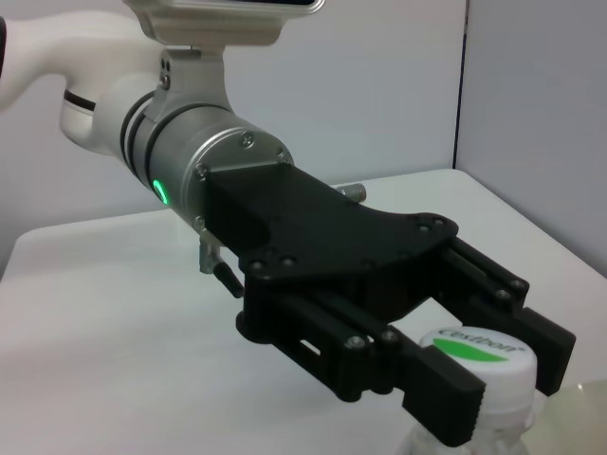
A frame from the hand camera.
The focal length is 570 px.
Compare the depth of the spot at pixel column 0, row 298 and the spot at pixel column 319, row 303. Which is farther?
spot at pixel column 0, row 298
